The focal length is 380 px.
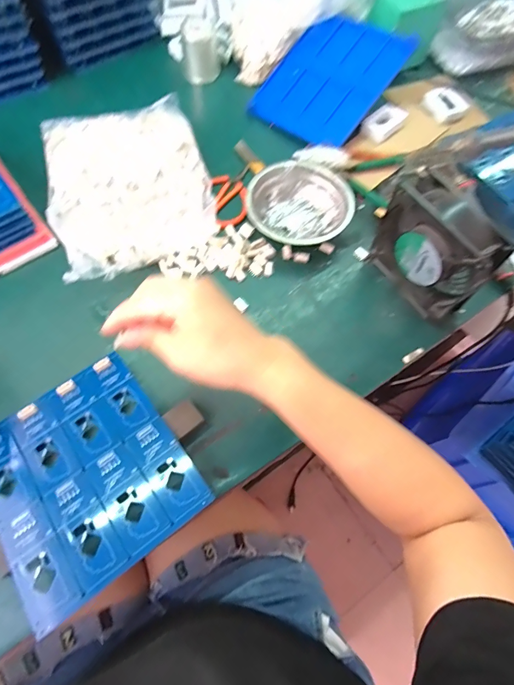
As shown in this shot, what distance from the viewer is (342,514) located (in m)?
1.094

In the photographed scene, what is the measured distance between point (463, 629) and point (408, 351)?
26.8cm

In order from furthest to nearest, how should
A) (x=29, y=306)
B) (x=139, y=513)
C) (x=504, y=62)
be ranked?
(x=504, y=62), (x=29, y=306), (x=139, y=513)

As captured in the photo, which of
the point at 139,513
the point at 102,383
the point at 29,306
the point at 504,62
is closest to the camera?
the point at 139,513

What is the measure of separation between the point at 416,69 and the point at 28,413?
2.647ft

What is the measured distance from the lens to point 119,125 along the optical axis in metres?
0.504

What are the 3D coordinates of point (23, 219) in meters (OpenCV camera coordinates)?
(-0.265, -0.140, 0.436)

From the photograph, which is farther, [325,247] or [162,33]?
[162,33]

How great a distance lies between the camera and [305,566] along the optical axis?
514 millimetres

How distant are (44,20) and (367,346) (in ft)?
2.153

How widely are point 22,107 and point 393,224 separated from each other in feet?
1.972

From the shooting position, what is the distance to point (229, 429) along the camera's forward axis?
38.9 centimetres

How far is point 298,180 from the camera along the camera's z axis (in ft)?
1.657

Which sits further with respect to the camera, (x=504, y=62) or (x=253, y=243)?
(x=504, y=62)

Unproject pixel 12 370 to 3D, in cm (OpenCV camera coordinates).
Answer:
(-26.7, 3.0, 42.0)

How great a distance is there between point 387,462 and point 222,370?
0.472 feet

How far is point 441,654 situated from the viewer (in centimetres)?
20.9

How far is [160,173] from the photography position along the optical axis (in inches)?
19.37

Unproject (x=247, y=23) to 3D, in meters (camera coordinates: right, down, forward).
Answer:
(-0.014, -0.491, 0.591)

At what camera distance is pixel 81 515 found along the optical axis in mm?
329

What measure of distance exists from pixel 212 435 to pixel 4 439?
20.0 centimetres

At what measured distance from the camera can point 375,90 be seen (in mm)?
549

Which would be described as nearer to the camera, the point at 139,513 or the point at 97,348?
the point at 139,513
